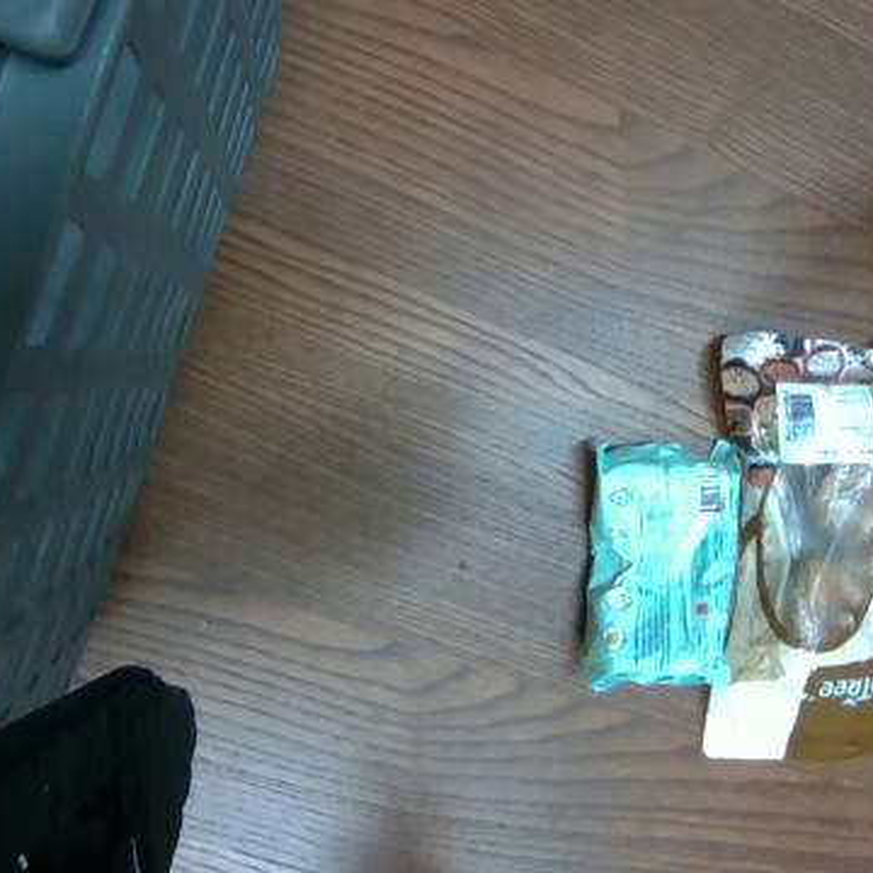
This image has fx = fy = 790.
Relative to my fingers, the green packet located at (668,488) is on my right.
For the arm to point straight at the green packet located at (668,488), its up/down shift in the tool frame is 117 mm down.
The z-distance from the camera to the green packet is 381 mm.
